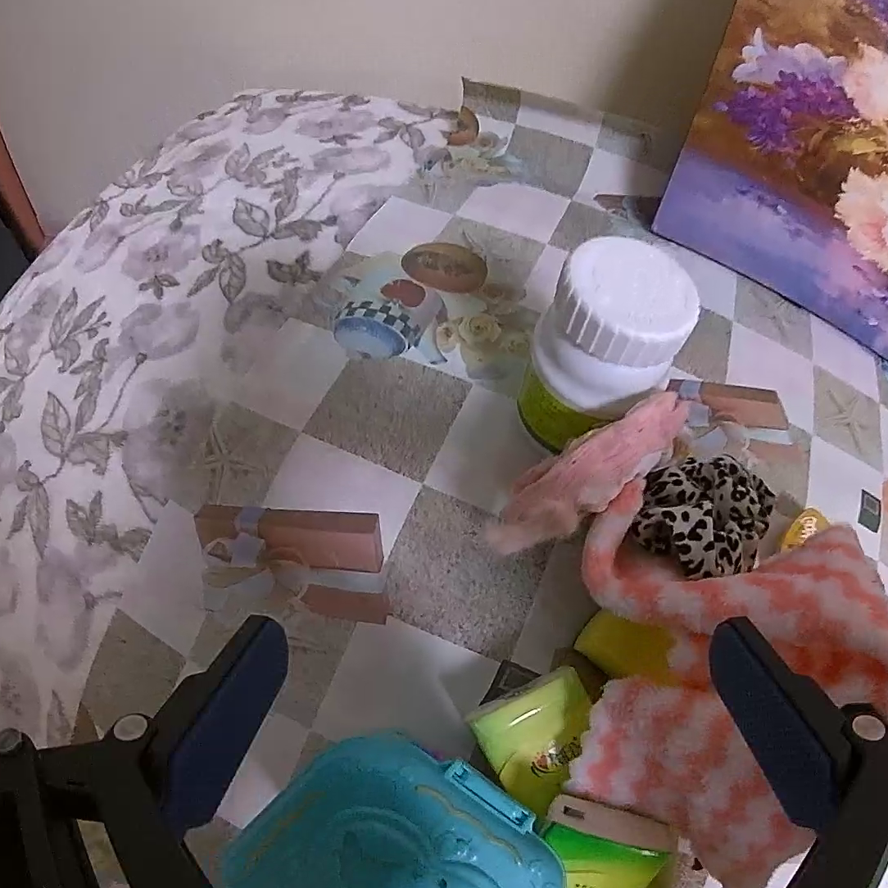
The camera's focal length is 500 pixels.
If a curtain were drawn across the photo starting from the left edge, would the pink fluffy cloth @ <596, 455> be hidden before the centre is? Answer: no
Which side of the image, right or left, is nearer to the white-capped bottle @ <613, 341>? Answer: right
If this photo were rotated 180 degrees, which would then sit nearer the top edge, the leopard-print scrunchie @ <703, 513> or the white-capped bottle @ <613, 341>? Answer: the leopard-print scrunchie
